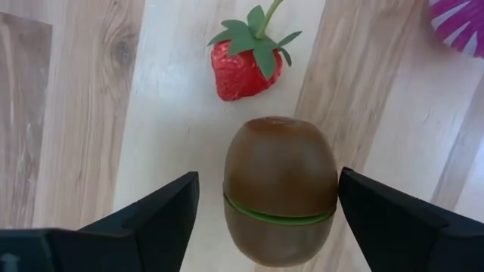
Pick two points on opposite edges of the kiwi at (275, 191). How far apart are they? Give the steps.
Actual size ≈ 4.8 cm
Endpoints: (223, 191), (336, 191)
Apparent size = 336 - 223 = 113 px
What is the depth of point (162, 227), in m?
0.071
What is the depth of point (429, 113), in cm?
13.3
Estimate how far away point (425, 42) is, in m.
0.126
